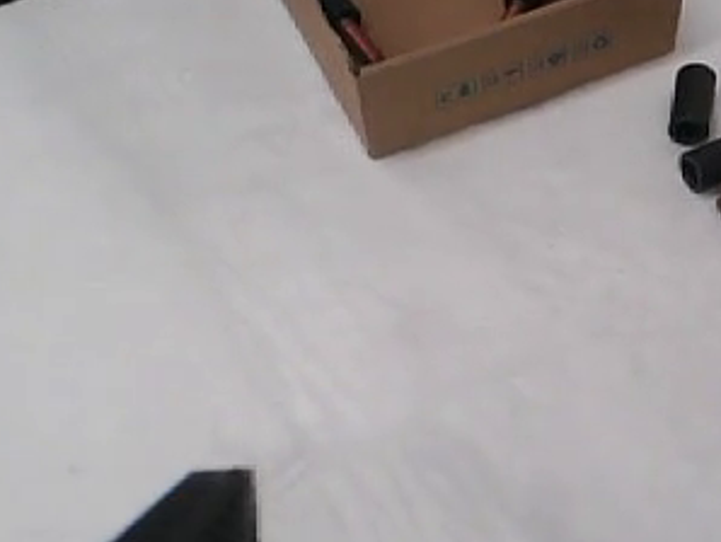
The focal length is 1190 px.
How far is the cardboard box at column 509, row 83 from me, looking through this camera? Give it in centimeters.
50.8
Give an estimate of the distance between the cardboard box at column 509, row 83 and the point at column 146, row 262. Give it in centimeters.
16.8
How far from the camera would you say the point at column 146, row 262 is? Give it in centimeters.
50.1
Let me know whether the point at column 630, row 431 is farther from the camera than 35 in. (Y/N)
N
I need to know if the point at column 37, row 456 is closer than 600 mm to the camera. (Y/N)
Y
